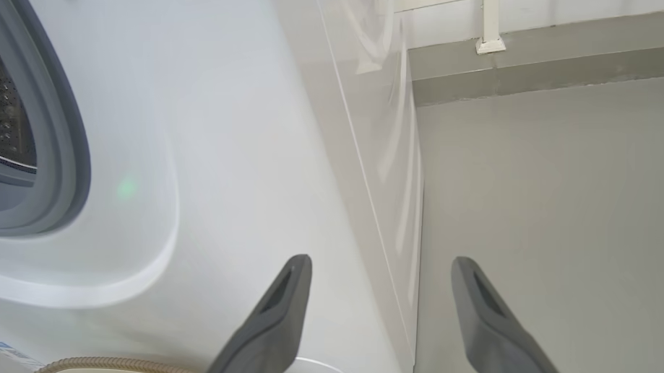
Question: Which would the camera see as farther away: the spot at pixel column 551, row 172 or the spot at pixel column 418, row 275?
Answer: spot at pixel column 551, row 172

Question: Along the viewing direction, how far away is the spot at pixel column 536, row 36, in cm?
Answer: 86.5

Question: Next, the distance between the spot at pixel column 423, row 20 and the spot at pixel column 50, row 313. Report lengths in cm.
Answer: 90.7

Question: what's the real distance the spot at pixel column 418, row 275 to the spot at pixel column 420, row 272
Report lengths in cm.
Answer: 2.7

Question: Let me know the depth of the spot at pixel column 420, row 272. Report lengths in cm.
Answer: 50.0

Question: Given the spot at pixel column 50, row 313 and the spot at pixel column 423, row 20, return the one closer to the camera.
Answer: spot at pixel column 50, row 313

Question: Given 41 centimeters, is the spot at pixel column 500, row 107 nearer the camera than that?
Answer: no

